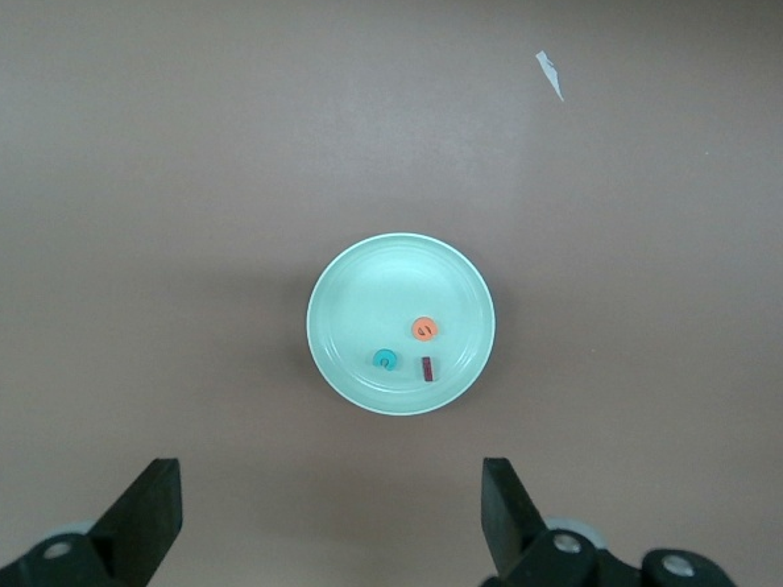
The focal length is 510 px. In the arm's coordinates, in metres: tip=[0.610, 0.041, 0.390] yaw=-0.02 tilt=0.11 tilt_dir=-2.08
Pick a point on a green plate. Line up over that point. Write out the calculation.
Green plate: pixel (388, 290)
Going straight down, the gripper lands at: (373, 268)
Gap right in the picture ≈ 0.015 m
Gap up in the picture ≈ -0.024 m
Picture right, in the arm's axes = (cos(yaw), sin(yaw)) = (cos(-0.02), sin(-0.02)) = (1.000, -0.020)
Picture up, in the arm's axes = (-sin(yaw), cos(yaw)) = (0.020, 1.000)
Move = gap right * picture right + gap up * picture up = 0.015 * (1.000, -0.020) + (-0.024) * (0.020, 1.000) = (0.015, -0.024) m
New position = tip + move = (0.610, 0.041) + (0.015, -0.024) = (0.625, 0.017) m
Distance to move = sqrt(0.015^2 + (-0.024)^2) = 0.028 m
Lined up before the move (within 0.02 m)? 0.028 >= 0.02, so no
